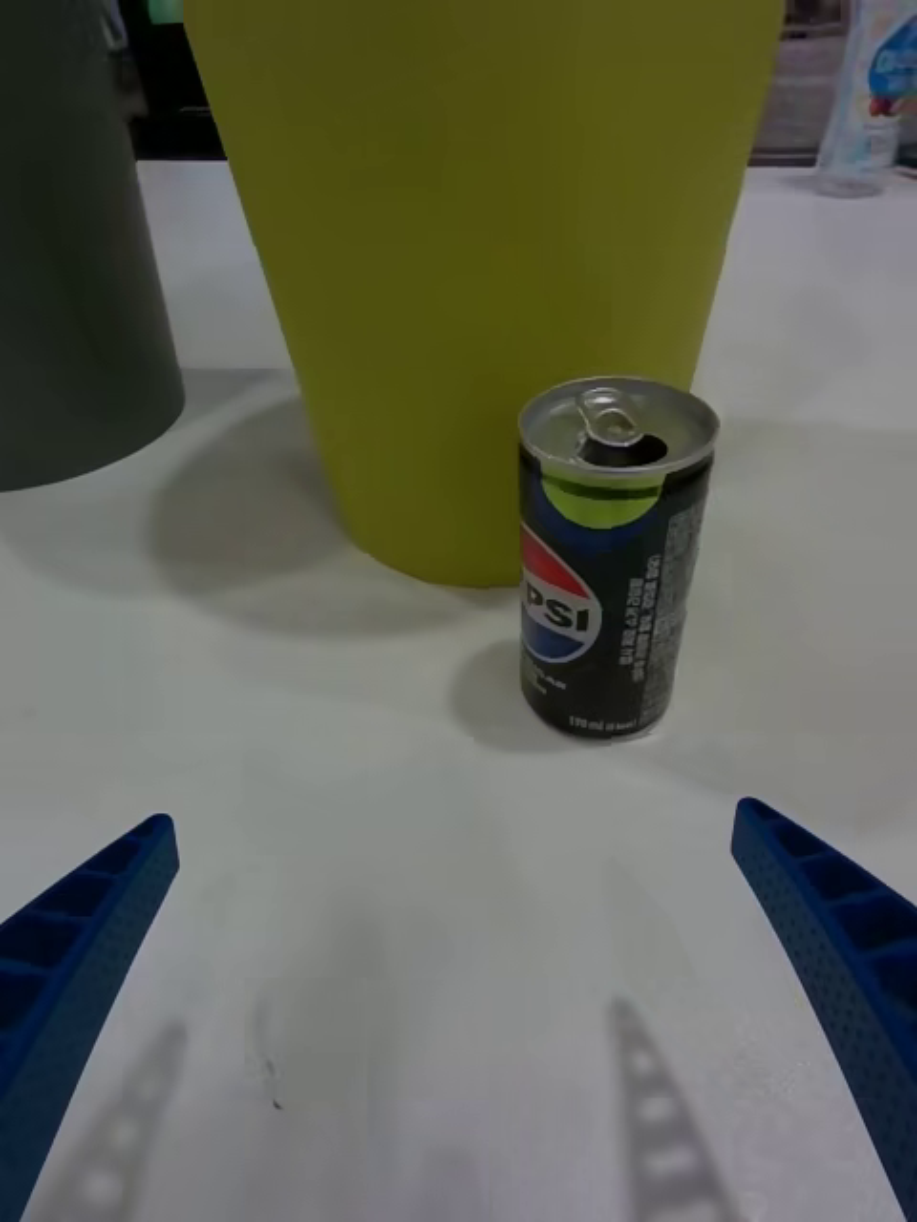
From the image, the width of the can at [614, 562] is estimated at 4.8 centimetres.
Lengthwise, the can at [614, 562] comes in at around 11.1 centimetres.
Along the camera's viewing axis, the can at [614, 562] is 19.5 centimetres out.
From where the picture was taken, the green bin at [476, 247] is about 21.1 centimetres away.
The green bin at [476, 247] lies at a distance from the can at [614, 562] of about 9.8 centimetres.
